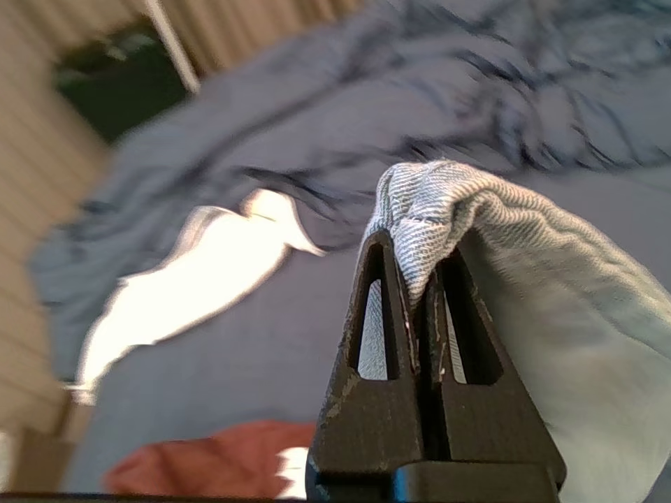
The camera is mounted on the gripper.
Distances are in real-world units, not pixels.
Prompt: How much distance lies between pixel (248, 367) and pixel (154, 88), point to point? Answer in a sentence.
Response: Measured point to point, pixel (248, 367) and pixel (154, 88) are 67.4 in apart.

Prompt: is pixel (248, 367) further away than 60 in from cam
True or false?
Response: False

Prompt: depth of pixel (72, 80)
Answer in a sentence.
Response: From the viewpoint of this photo, pixel (72, 80) is 76.9 in away.

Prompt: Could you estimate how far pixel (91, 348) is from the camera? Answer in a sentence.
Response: The depth of pixel (91, 348) is 32.9 in.

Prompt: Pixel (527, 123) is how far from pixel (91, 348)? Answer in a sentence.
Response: distance from pixel (91, 348) to pixel (527, 123) is roughly 33.8 in

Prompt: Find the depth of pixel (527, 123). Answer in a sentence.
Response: The estimated depth of pixel (527, 123) from the camera is 28.5 in.

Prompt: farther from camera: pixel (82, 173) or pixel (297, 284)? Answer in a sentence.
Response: Between pixel (82, 173) and pixel (297, 284), the one lying at greater depth is pixel (82, 173).

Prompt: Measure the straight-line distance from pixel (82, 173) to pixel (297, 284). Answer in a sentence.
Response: The estimated distance from pixel (297, 284) to pixel (82, 173) is 64.9 in.

